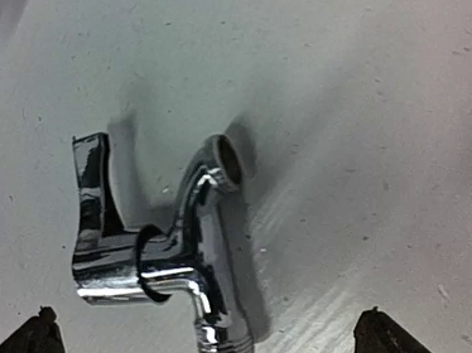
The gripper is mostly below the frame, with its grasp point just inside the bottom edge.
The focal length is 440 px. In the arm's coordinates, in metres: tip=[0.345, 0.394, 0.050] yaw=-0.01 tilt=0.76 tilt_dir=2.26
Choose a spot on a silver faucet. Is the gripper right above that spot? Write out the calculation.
Silver faucet: at (120, 266)
Spot straight below the gripper: (291, 287)
Error right in the image ≈ -0.052 m
Error up in the image ≈ 0.006 m
Image right, in the arm's axes = (cos(yaw), sin(yaw)) = (cos(-0.01), sin(-0.01)) = (1.000, -0.010)
Image up, in the arm's axes = (-sin(yaw), cos(yaw)) = (0.010, 1.000)
Move = error right × image right + error up × image up = -0.052 × (1.000, -0.010) + 0.006 × (0.010, 1.000) = (-0.052, 0.007) m
New position = tip + move = (0.345, 0.394) + (-0.052, 0.007) = (0.293, 0.401) m
Distance to move = √((-0.052)² + 0.007²) = 0.052 m
Lined up (within 0.02 m)? 0.052 ≥ 0.02, so no
